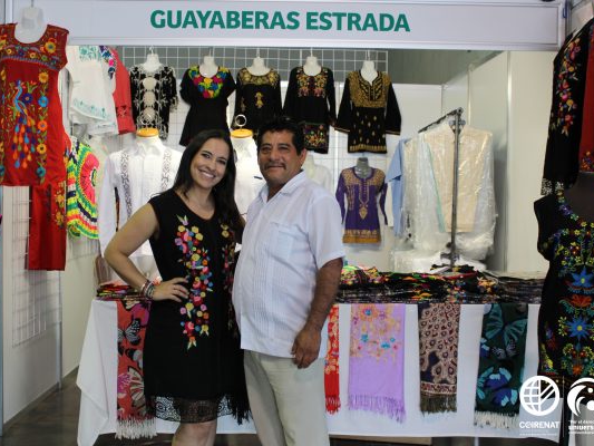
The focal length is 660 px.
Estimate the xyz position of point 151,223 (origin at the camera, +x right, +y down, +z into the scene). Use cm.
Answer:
(-49, 0, 219)

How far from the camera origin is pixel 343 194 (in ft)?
14.9

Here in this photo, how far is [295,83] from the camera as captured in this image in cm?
447

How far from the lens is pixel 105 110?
4.22 m

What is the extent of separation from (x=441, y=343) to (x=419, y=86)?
2354 mm

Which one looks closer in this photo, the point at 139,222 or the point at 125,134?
the point at 139,222

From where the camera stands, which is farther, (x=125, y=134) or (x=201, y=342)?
(x=125, y=134)

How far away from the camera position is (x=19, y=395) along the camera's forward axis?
3.91 m

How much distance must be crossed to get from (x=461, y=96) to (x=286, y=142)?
116 inches

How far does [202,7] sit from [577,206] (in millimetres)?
2012

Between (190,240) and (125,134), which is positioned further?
(125,134)

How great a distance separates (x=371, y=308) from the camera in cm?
304

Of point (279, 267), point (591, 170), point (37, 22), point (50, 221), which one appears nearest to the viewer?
point (279, 267)

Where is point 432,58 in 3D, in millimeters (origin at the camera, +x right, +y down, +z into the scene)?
(1102, -1333, 5361)

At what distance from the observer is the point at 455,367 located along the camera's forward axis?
3.04 meters

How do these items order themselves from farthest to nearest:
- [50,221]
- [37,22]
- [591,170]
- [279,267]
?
[50,221]
[37,22]
[591,170]
[279,267]

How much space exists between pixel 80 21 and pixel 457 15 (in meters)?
1.92

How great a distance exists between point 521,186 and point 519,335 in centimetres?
146

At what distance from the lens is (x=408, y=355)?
3055mm

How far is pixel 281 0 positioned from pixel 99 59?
5.07ft

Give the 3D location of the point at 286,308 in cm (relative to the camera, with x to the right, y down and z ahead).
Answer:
(-3, 27, 208)

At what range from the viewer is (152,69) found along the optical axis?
4453 millimetres

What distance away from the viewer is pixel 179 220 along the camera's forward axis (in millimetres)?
2191
